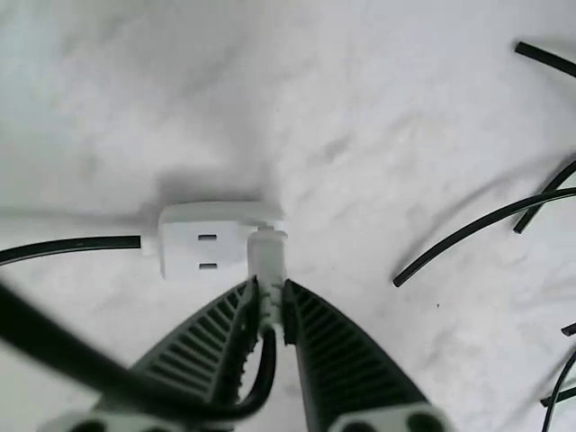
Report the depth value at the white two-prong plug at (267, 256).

13.6 cm

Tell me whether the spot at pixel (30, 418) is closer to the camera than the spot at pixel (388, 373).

No

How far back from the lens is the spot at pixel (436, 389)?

23.5 cm

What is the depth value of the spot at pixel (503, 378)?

24.3 cm

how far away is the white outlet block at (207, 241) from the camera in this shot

16.9 cm

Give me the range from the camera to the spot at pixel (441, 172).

18.3 cm

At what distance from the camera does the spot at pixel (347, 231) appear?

18.5 cm

